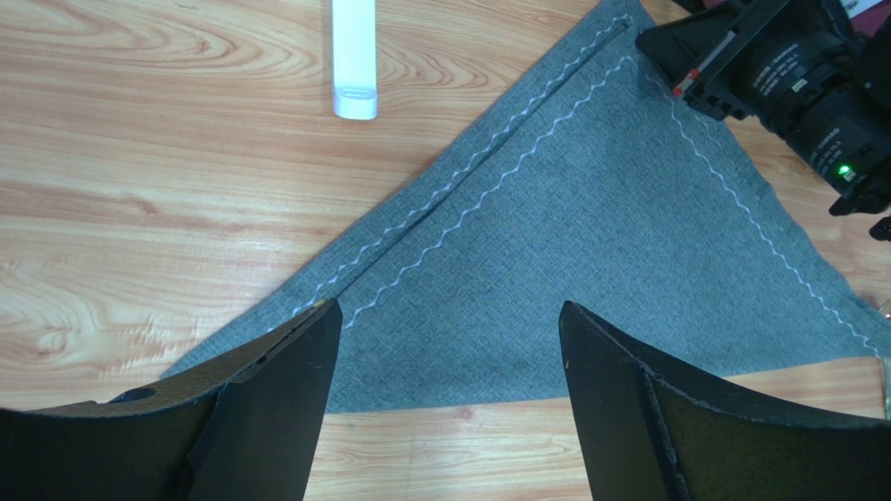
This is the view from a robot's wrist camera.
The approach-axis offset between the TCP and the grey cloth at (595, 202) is 20.5 cm.
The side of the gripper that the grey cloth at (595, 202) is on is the right.
